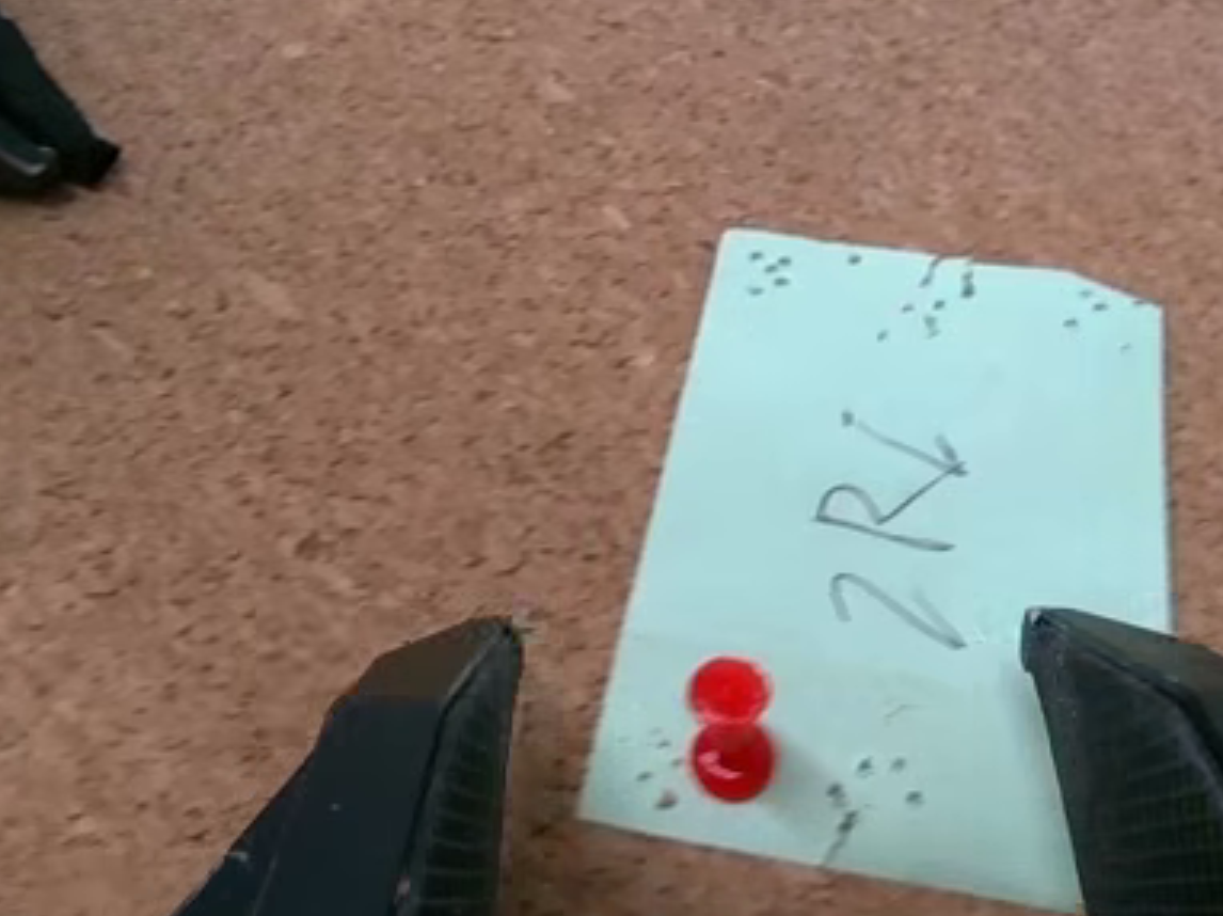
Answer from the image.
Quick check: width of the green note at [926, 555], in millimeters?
Roughly 51 mm.
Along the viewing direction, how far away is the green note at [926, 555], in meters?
Roughly 0.124 m.
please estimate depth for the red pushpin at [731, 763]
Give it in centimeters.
Roughly 11.0 cm.
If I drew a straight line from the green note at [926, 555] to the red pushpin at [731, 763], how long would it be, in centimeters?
Roughly 3.0 cm.
